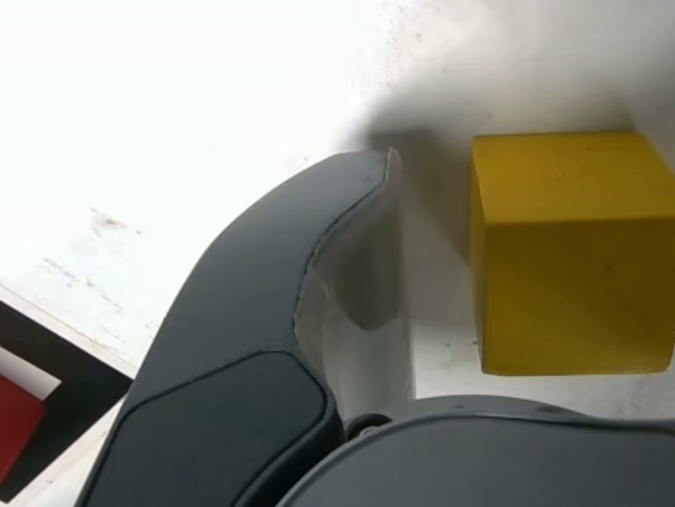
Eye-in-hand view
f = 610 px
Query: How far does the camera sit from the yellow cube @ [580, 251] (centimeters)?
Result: 11.2 cm.
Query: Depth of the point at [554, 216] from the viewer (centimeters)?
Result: 11.1 cm.
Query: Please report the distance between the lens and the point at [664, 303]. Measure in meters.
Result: 0.116 m.
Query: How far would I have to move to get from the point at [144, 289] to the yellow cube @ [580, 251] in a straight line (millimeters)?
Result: 124 mm.
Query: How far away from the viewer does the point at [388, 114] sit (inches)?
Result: 5.6 in.
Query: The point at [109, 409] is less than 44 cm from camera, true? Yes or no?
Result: Yes.
